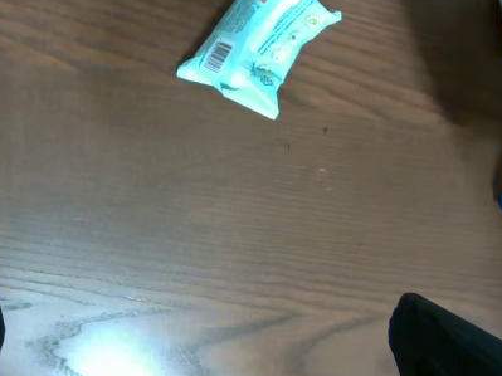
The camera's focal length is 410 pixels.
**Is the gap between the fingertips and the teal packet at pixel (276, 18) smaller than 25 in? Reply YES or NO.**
YES.

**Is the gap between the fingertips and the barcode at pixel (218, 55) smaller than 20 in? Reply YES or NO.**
YES.

